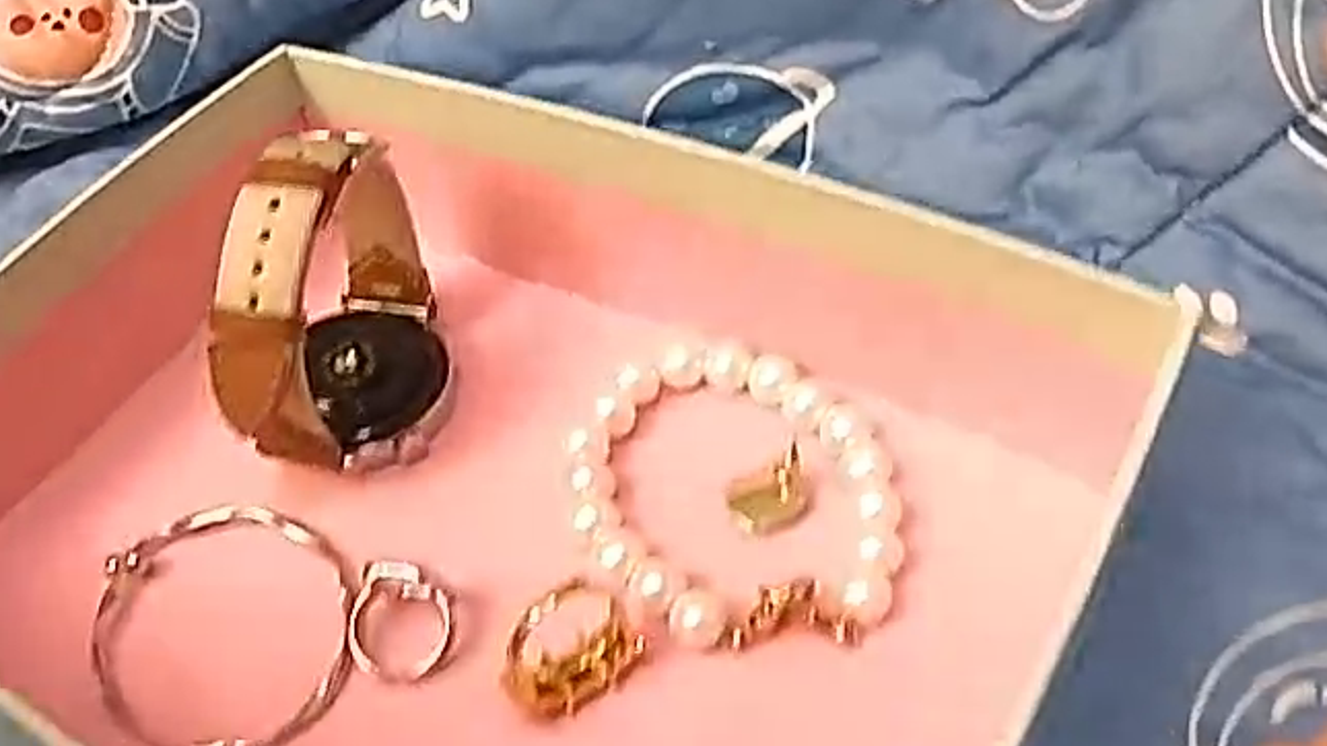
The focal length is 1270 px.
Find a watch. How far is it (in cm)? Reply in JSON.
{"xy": [349, 394], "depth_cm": 24.4}
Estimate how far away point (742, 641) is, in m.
0.208
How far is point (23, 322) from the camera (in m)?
0.233
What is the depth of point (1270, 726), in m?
0.183
